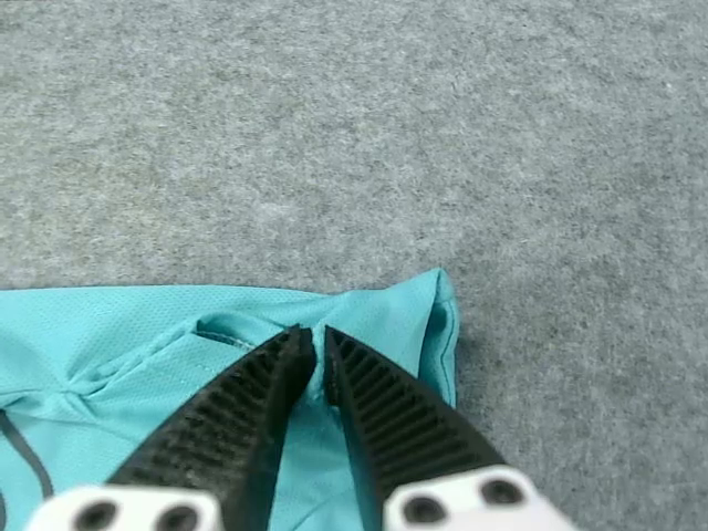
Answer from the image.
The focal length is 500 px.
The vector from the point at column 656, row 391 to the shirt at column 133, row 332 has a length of 174 millimetres.
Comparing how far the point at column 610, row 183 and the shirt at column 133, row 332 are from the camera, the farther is the point at column 610, row 183.
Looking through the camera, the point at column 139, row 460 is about 86 millimetres away.
